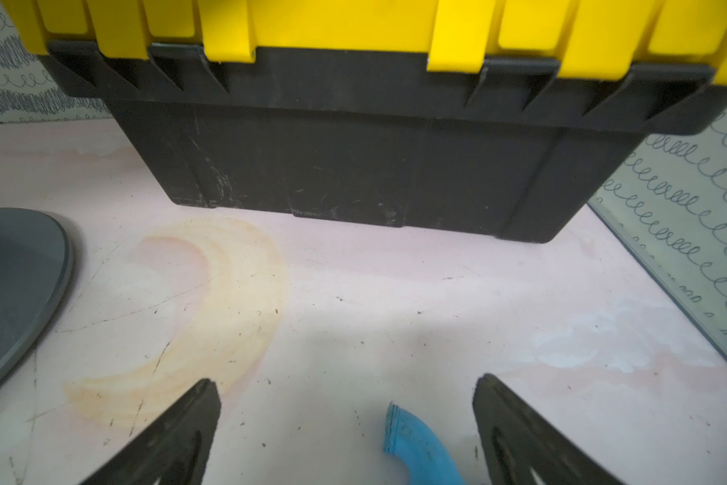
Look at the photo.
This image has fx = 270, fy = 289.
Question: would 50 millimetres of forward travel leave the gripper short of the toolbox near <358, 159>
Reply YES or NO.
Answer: YES

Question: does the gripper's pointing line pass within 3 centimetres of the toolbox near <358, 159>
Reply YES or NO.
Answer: NO

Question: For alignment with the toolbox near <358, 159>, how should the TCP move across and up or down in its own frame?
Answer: 8 millimetres right / 51 millimetres up

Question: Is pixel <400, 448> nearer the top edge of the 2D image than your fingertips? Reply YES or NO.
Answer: NO

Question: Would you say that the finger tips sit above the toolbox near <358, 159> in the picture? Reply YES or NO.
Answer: NO

